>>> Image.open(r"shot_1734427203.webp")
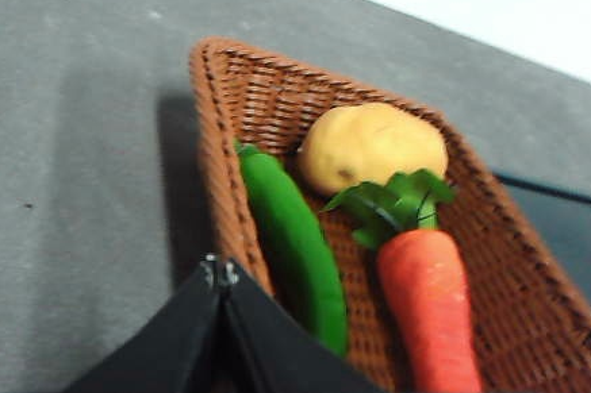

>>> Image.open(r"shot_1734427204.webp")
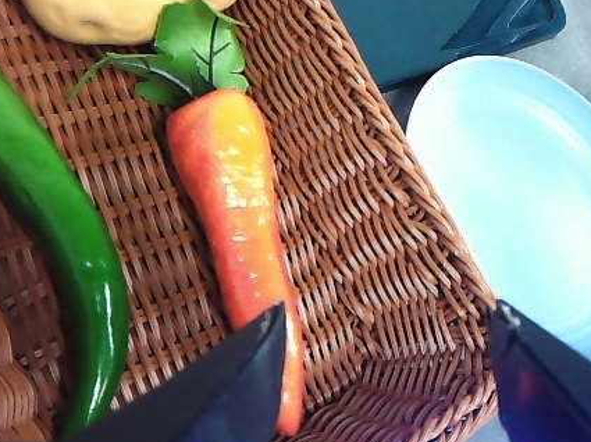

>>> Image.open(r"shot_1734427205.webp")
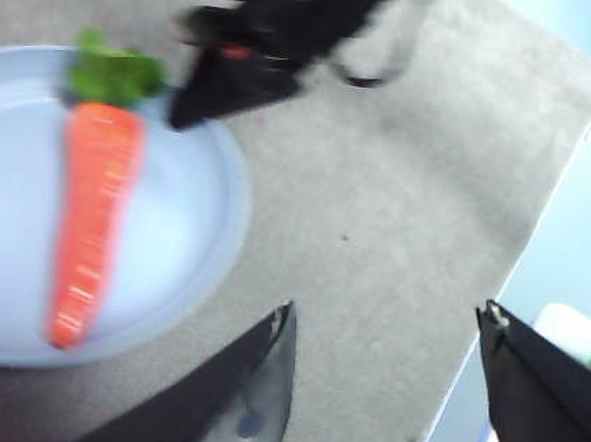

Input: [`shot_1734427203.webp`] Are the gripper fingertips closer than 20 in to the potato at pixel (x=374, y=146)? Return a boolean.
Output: true
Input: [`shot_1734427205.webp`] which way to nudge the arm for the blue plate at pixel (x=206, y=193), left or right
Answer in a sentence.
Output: To line up with the blue plate at pixel (x=206, y=193), the gripper must shift left.
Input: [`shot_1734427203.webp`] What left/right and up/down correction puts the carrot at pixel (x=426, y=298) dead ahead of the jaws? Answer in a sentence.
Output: To face the carrot at pixel (x=426, y=298) head-on, the hand should translate 3.8 in right and 3.6 in down.
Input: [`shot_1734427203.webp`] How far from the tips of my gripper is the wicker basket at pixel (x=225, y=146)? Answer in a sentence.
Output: The wicker basket at pixel (x=225, y=146) is located 6.0 in from the end effector's fingertips.
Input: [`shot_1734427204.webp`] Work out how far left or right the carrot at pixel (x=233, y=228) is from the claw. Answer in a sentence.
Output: The left/right displacement of the carrot at pixel (x=233, y=228) relative to the tool tip is 2.4 in left.
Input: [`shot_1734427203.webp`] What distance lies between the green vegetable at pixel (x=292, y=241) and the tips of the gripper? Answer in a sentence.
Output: The distance separating the green vegetable at pixel (x=292, y=241) from the fingertips is 6.4 in.
